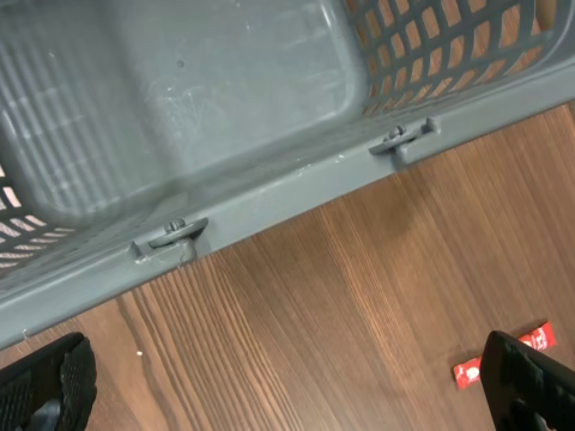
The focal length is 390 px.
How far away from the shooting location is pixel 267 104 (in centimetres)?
40.6

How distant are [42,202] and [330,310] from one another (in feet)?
1.049

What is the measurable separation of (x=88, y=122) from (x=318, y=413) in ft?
1.320

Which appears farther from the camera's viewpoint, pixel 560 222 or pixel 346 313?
pixel 560 222

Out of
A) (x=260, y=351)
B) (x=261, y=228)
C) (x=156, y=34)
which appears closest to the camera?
(x=261, y=228)

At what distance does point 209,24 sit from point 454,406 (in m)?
0.535

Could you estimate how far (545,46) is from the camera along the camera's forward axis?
0.214 meters

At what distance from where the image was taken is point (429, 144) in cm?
16.2

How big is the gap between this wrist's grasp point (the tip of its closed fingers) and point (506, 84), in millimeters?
156

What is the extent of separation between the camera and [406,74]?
1.151 ft

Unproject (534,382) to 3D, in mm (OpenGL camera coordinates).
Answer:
(47, -32, -73)

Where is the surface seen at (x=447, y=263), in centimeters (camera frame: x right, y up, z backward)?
(20.1, -6.1, -48.5)

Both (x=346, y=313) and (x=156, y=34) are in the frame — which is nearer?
(x=156, y=34)

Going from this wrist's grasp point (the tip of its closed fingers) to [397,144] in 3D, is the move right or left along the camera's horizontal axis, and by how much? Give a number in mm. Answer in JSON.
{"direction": "right", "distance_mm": 46}

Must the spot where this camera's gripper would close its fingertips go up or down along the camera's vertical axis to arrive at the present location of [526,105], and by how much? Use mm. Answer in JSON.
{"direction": "up", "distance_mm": 83}

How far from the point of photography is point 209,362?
42.4 centimetres

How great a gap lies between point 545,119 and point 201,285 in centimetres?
49.2

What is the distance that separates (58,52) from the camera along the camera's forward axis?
0.364m

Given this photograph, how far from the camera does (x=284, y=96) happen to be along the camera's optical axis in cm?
40.9

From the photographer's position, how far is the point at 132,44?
0.376 m

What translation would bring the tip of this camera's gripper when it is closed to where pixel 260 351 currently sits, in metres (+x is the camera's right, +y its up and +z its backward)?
(-0.029, -0.119, -0.340)

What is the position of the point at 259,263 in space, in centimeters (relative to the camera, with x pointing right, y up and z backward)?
(-3.1, -5.4, -43.3)

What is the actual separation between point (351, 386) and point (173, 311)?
0.227 metres

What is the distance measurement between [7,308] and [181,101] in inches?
11.68

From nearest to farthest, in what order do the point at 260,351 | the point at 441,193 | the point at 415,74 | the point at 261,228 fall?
the point at 261,228, the point at 415,74, the point at 260,351, the point at 441,193

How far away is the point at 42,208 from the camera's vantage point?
1.204 ft

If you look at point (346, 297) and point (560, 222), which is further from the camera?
point (560, 222)
